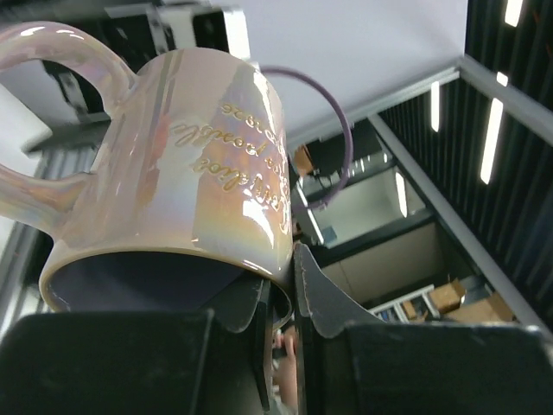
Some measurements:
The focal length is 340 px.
Camera distance of the spot at pixel (397, 180)? [meters] Leave out the unit. Answer: 4.80
depth of the spot at pixel (381, 258)
[meters] Leave out the unit. Answer: 4.28
From the camera's point of view, which is nearer: the spot at pixel (392, 32) or the spot at pixel (475, 293)? Answer: spot at pixel (392, 32)
What's the range from the camera to the spot at pixel (454, 270)? [meters] Leave out the unit. Answer: 3.96
Depth of the spot at pixel (219, 272) from the viewer? [meters] Leave out the unit. Answer: 0.15
